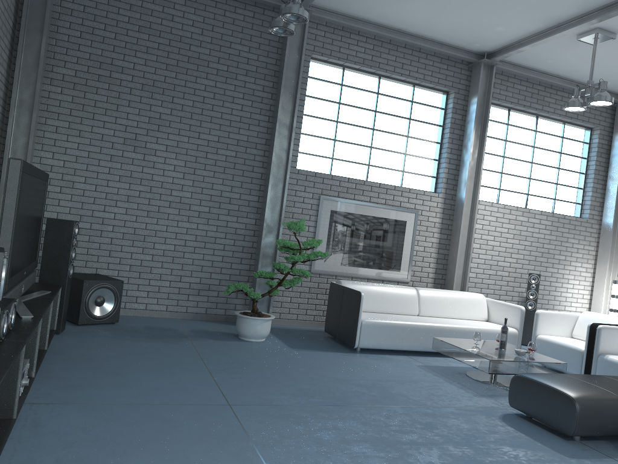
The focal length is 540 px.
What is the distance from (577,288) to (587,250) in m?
0.64

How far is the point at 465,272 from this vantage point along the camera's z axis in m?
7.53

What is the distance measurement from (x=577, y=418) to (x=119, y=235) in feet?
16.0

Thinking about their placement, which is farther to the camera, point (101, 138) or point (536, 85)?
point (536, 85)

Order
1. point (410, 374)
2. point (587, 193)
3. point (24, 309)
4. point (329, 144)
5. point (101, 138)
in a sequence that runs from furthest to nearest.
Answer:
point (587, 193) → point (329, 144) → point (101, 138) → point (410, 374) → point (24, 309)

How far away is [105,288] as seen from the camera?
18.1 ft

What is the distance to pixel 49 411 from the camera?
3083 millimetres

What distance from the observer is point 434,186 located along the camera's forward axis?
7.74 m

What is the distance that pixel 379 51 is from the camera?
23.6 ft

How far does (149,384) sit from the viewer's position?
3.80 m

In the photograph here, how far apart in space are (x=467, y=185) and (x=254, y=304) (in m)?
3.52

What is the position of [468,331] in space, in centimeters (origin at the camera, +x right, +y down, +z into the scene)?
(184, 115, 619)

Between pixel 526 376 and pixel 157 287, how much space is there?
13.5 feet

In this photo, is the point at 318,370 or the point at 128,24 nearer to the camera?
the point at 318,370

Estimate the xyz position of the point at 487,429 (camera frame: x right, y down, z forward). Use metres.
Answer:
(1.26, 1.39, 3.76)

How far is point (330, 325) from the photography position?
20.8ft

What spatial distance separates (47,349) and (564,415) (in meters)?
3.75

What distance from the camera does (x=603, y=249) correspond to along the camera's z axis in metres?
8.48

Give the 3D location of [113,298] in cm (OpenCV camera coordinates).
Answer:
(-204, 70, 559)

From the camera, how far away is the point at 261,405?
367 cm

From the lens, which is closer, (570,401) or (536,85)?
(570,401)

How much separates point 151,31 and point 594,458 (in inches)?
232

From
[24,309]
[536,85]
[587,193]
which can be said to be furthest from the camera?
[587,193]
